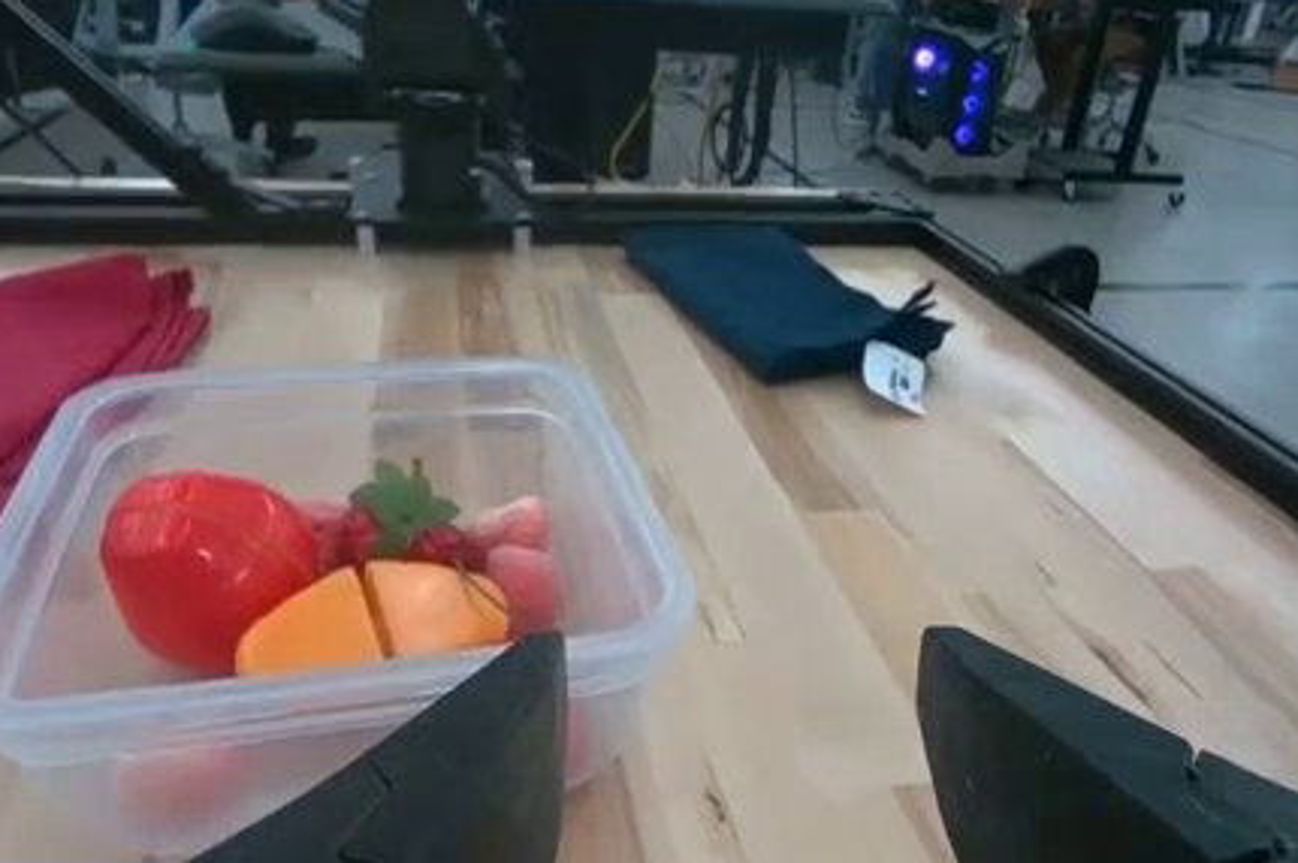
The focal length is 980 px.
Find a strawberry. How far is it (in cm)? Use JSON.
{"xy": [511, 523], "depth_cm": 33.5}
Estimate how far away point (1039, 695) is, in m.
0.085
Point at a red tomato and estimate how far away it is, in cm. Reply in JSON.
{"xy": [209, 538], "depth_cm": 28.0}
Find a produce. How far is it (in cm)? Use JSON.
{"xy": [318, 632], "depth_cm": 27.4}
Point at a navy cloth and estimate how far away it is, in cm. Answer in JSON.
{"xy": [741, 276], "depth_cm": 62.6}
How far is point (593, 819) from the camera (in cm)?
26.9
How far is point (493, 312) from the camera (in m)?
0.586
